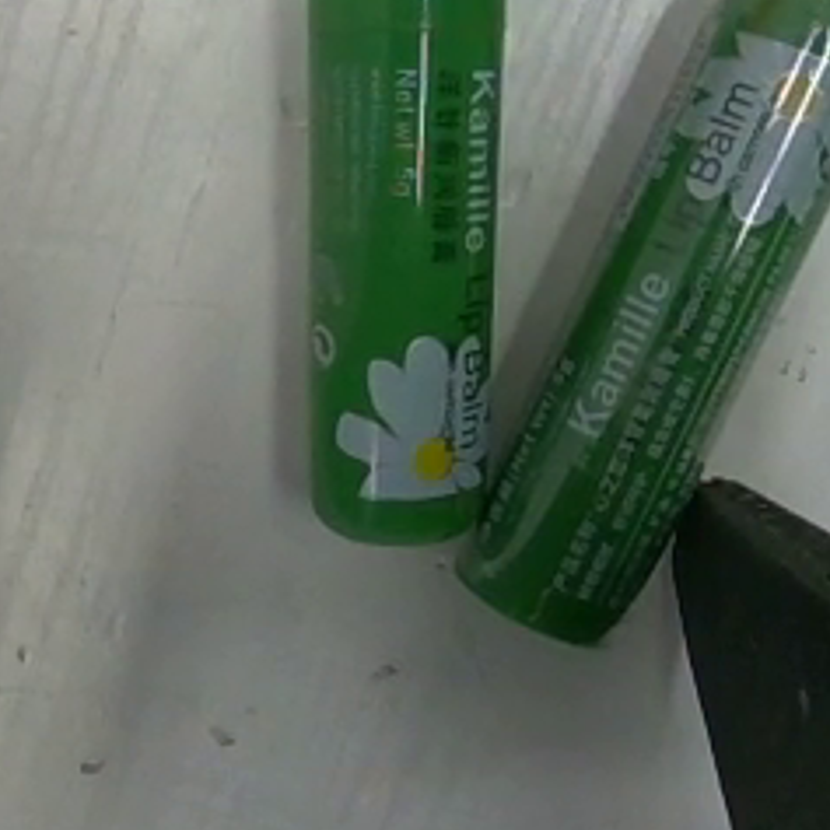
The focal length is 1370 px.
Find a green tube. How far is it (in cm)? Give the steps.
Position in the image: (761, 134)
Endpoints: (600, 269), (754, 345)
Span in the image = √((754 − 600)² + (345 − 269)²) = 172 px
Real span ≈ 1.7 cm
Distance from the camera = focal length × real span ÷ span in the image = 1370 × 1.7 ÷ 172 = 13.5 cm
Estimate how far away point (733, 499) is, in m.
0.136
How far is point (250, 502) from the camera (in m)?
0.151
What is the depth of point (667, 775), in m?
0.160
